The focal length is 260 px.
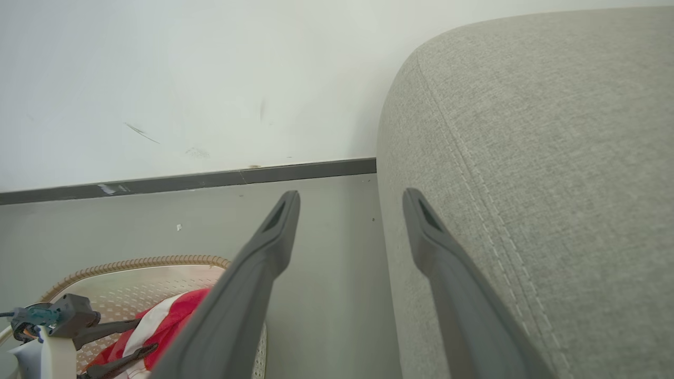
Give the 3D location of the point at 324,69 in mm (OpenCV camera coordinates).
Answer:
(-18, -218, 401)

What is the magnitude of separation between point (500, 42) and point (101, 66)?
543 millimetres

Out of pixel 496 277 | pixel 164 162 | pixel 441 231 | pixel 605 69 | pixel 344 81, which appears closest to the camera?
pixel 441 231

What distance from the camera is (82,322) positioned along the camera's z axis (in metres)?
0.27

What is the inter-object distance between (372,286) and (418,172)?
1.021 ft

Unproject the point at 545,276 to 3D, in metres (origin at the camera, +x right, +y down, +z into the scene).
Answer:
(0.082, 0.026, 0.100)

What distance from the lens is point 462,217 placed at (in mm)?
140

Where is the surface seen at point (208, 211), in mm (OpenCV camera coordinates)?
(-285, 3, 584)

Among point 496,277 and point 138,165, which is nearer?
point 496,277

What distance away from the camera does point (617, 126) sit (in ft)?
0.40

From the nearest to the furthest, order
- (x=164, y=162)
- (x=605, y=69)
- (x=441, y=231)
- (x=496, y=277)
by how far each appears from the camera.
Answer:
1. (x=441, y=231)
2. (x=496, y=277)
3. (x=605, y=69)
4. (x=164, y=162)

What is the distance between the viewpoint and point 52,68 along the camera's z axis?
15.49 inches

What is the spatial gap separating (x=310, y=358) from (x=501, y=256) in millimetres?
356

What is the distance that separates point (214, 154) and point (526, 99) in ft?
1.74

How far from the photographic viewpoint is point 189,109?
0.46m

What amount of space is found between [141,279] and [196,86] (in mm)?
308

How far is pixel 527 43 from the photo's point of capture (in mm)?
191

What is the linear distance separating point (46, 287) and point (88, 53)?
17.88 inches

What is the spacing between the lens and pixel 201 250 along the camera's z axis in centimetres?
52.7

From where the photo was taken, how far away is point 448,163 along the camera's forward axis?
163 millimetres

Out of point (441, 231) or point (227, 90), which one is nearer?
point (441, 231)

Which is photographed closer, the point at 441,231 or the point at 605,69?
the point at 441,231

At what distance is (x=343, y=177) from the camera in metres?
0.62
